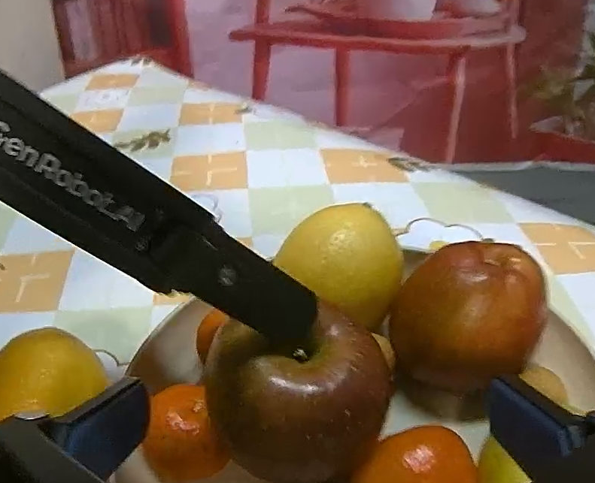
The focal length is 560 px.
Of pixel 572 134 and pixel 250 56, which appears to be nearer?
pixel 250 56

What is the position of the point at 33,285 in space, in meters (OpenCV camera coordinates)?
(-0.154, 0.025, 0.302)

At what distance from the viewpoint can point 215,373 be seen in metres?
0.15

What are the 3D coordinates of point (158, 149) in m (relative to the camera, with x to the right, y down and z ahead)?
(-0.109, -0.072, 0.429)

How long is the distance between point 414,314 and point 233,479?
0.10 m

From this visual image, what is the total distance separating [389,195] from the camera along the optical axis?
367 mm

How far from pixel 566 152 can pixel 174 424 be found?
954 millimetres

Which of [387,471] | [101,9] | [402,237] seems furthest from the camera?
[101,9]

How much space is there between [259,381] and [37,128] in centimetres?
8.4

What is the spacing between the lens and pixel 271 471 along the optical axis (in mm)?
144

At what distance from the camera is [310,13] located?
2.601 ft

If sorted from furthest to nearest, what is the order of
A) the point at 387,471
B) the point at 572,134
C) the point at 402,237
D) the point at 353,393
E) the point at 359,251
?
1. the point at 572,134
2. the point at 402,237
3. the point at 359,251
4. the point at 387,471
5. the point at 353,393

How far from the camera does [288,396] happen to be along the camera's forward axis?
0.14 metres

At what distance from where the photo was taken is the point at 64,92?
0.55 meters

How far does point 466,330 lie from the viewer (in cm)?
20.2

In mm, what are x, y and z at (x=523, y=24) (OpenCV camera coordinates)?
(359, -351, 803)

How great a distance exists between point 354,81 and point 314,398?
783mm

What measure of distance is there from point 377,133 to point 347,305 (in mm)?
729

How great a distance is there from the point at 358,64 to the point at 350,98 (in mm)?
60

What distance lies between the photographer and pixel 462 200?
363 mm

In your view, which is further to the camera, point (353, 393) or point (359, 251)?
point (359, 251)

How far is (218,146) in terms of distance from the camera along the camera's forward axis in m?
0.43

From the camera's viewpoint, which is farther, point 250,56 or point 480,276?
point 250,56
